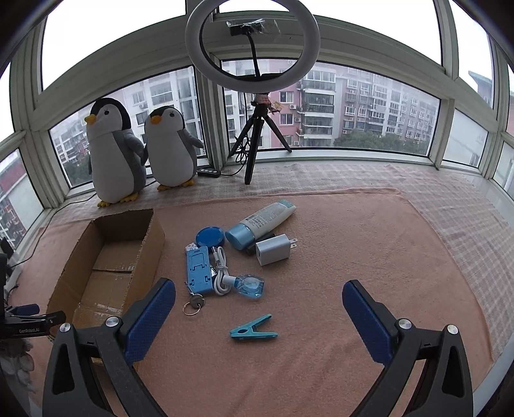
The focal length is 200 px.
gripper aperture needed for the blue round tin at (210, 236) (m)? 0.052 m
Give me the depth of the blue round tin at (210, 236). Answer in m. 0.326 m
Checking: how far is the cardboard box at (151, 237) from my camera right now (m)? 0.281 m
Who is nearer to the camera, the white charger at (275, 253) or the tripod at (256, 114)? the white charger
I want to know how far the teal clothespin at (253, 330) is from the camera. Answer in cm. 21.1 cm
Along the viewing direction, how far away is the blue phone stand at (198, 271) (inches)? 10.8 in
